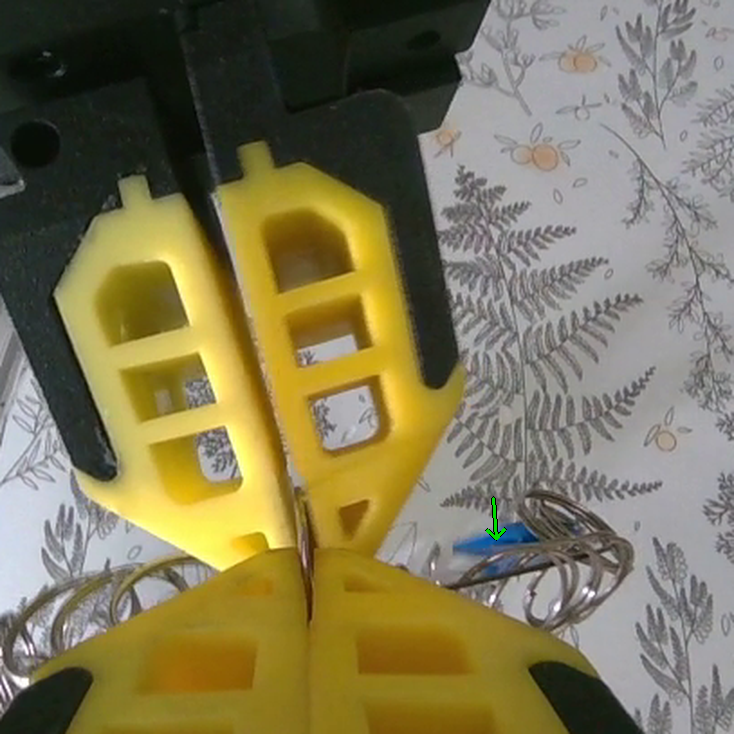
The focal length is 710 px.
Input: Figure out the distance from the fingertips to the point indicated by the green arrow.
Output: 16.6 cm
